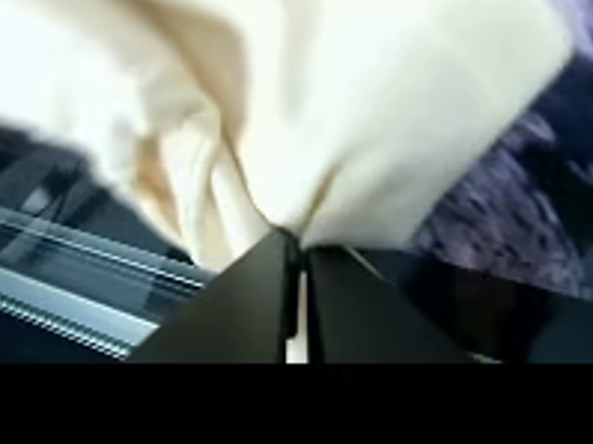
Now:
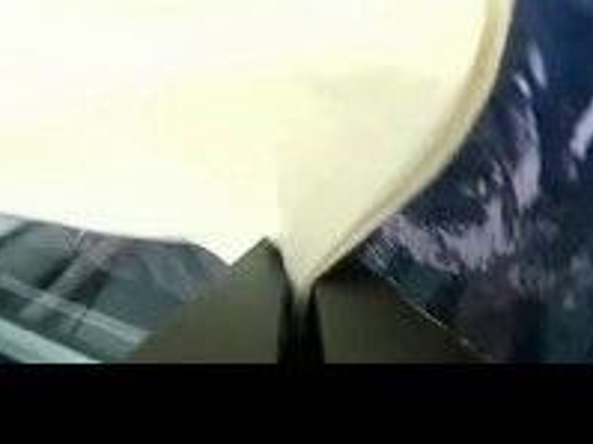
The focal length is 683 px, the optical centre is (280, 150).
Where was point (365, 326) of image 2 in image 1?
on the gripper
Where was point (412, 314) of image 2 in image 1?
on the gripper
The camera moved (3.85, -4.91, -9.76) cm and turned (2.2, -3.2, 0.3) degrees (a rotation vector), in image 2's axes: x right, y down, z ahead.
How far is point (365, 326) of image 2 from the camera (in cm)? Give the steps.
In image 1: it moves with the camera, so can't triangulate
Estimated depth ≈ 10.9 cm
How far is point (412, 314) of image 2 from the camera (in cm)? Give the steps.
In image 1: it moves with the camera, so can't triangulate
Estimated depth ≈ 11.5 cm
